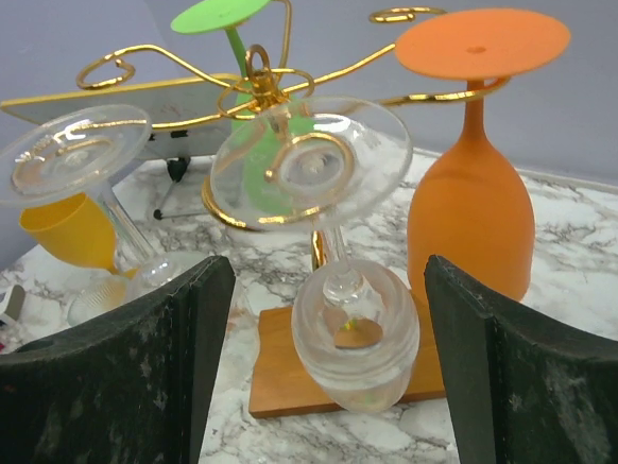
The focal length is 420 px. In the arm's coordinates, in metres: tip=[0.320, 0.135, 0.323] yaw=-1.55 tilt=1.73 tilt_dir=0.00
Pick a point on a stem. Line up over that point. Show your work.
Stem: at (235, 39)
Spot straight below the gripper: (326, 266)
Offset right in the picture ≈ -0.071 m
Offset up in the picture ≈ 0.212 m
Picture right, in the arm's axes = (cos(yaw), sin(yaw)) = (cos(-1.55), sin(-1.55)) = (0.021, -1.000)
Picture up, in the arm's axes = (-sin(yaw), cos(yaw)) = (1.000, 0.021)
Move = offset right × picture right + offset up × picture up = -0.071 × (0.021, -1.000) + 0.212 × (1.000, 0.021) = (0.211, 0.075) m
Target = tip + move = (0.320, 0.135) + (0.211, 0.075) = (0.531, 0.210) m
Distance to move = √(0.211² + 0.075²) = 0.224 m
Lined up to begin with (within 0.02 m)? 0.224 ≥ 0.02, so no
